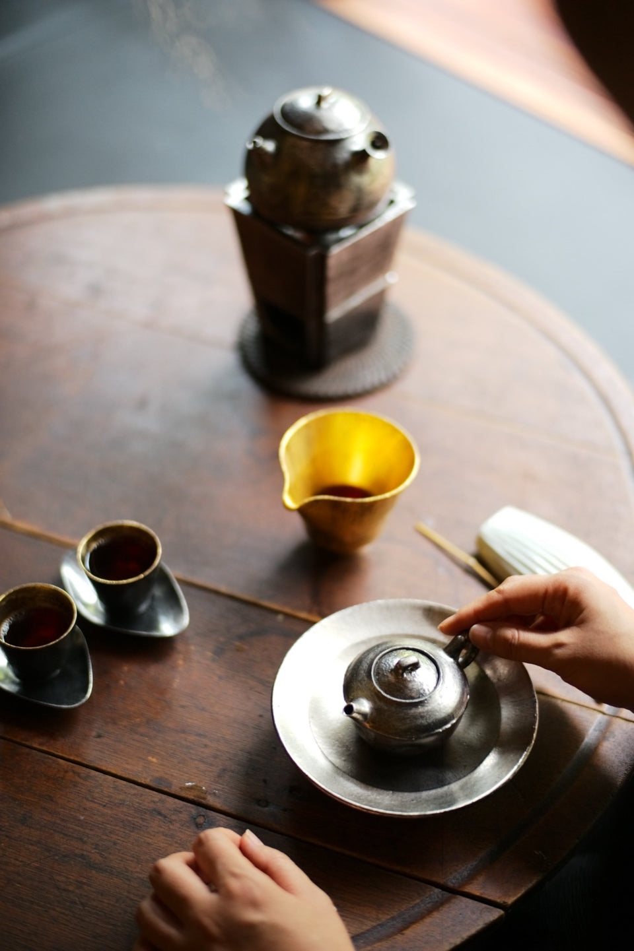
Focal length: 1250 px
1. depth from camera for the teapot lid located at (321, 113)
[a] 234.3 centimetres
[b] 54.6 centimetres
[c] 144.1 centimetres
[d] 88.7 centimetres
d
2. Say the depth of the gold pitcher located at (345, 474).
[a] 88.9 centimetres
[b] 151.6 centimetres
a
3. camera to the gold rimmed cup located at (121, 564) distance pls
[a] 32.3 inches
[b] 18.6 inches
a
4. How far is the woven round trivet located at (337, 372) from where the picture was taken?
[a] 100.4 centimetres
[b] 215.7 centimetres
a
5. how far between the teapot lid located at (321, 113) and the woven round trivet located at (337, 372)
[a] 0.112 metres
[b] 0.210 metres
b
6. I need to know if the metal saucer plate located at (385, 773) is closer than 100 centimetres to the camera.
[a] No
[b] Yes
b
